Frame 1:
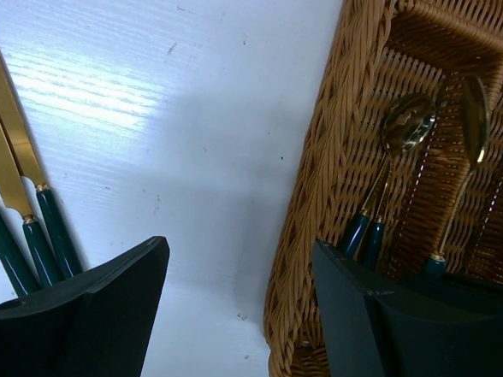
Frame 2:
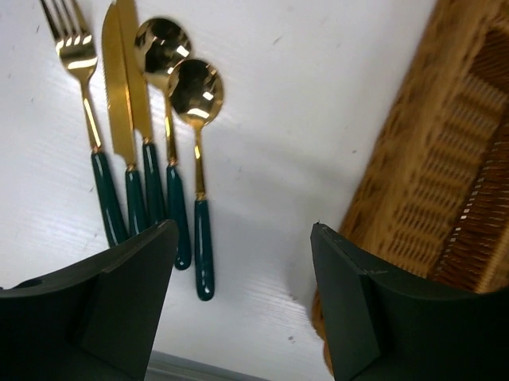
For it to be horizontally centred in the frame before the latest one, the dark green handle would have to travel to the right.
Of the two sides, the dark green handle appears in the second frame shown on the left.
